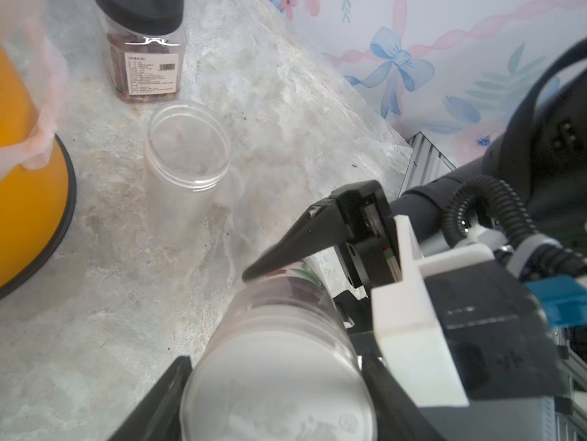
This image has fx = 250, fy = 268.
1. The spot at pixel <343, 93> to the spot at pixel <381, 128>, how far? (Unit: inches) Roughly is fine. Number only.
4
2. From the camera's point of view, is the spot at pixel <263, 386> or the spot at pixel <46, 277> farther away?
spot at pixel <46, 277>
3. Estimate depth: the spot at pixel <381, 128>. (Unit: inches) Roughly is fine. Number only.
22
4. I'd like the distance from the camera to the spot at pixel <46, 107>. (Unit: inches) Roughly is fine. Number only.
6
5. Compare the depth of the spot at pixel <343, 93> and the spot at pixel <54, 399>; which is closer to the camera?
spot at pixel <54, 399>
6. Let me know the depth of the spot at pixel <27, 253>. (Unit: inches) Roughly is fine. Number only.
8
